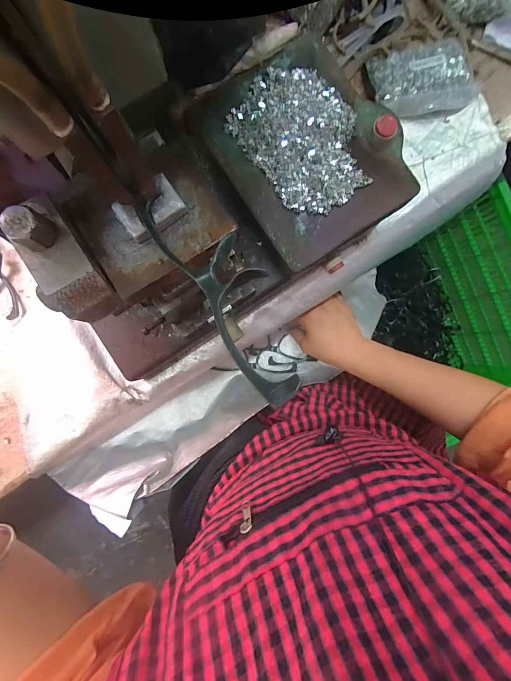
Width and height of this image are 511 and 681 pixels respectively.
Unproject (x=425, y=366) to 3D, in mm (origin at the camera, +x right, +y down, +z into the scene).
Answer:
(209, 31, 375)

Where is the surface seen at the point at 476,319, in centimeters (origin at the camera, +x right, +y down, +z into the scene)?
(103.2, -9.7, 142.8)

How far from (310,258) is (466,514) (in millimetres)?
234

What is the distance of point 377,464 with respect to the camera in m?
0.25

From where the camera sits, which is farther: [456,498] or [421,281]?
[421,281]

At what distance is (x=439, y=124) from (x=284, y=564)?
525 mm

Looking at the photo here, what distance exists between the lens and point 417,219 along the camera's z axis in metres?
0.41

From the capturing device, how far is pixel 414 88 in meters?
0.37

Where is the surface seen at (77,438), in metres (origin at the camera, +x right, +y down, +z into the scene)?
(-0.212, 0.117, 0.365)

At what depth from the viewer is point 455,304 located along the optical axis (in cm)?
150.9

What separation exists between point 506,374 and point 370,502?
1585 mm

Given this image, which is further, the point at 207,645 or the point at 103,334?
the point at 103,334

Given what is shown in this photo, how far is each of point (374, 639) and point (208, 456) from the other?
0.866 ft

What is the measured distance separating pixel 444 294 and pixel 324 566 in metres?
1.68

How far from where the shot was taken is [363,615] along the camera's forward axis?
16.3 centimetres

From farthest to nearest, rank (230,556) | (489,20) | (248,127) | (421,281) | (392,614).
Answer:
(421,281), (489,20), (248,127), (230,556), (392,614)

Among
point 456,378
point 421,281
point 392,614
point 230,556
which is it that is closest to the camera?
point 392,614

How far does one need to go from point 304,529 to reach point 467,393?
0.832 ft

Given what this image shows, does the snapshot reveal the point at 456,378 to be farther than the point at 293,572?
Yes

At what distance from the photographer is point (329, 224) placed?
1.017 feet

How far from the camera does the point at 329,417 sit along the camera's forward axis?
382mm

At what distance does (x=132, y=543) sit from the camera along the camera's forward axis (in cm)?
120.9

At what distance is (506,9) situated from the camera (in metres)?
0.40
